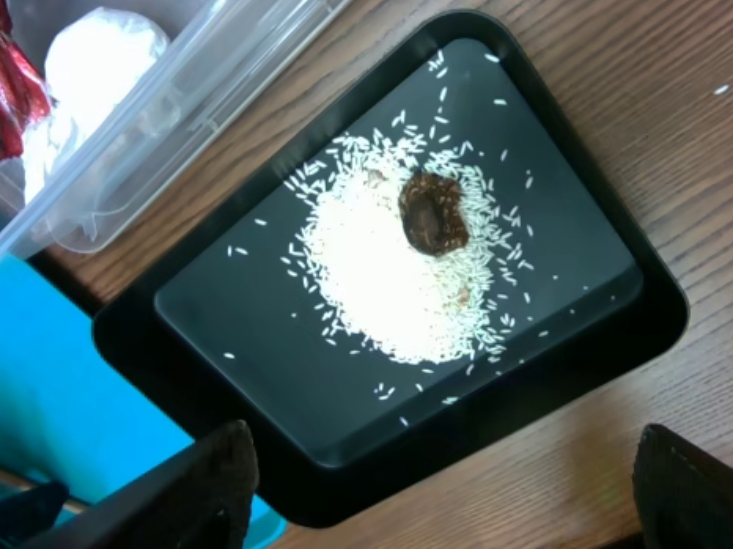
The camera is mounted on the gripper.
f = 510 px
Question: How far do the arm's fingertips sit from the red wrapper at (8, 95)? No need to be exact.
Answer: Approximately 268 mm

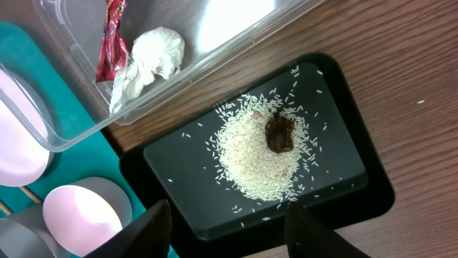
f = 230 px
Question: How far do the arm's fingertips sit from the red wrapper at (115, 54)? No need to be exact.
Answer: Approximately 233 mm

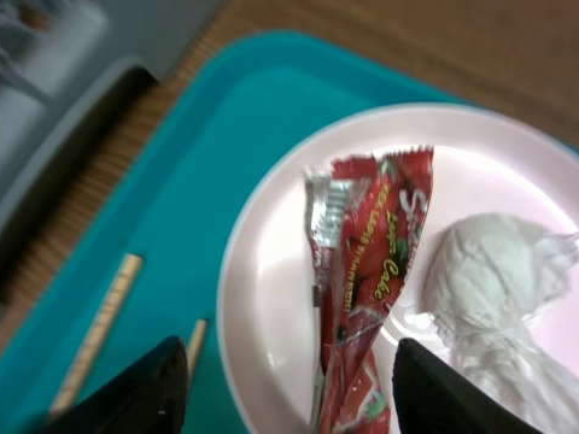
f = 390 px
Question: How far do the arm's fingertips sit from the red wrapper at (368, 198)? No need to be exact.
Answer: Approximately 94 mm

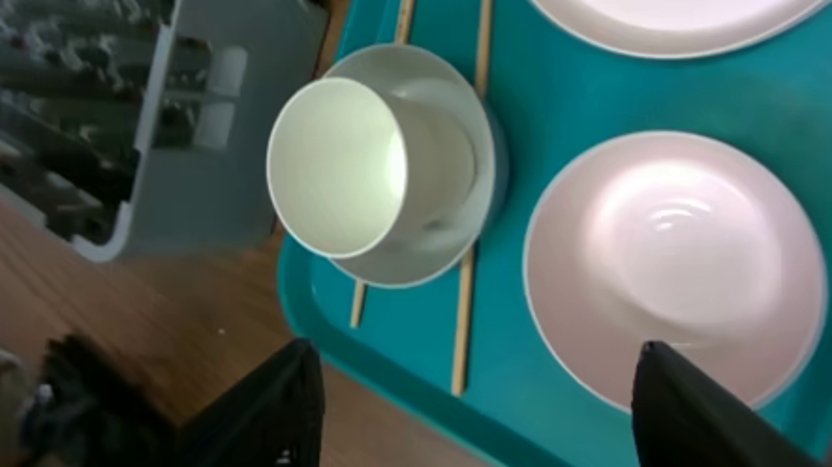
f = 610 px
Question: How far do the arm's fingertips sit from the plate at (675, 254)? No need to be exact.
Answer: Approximately 207 mm

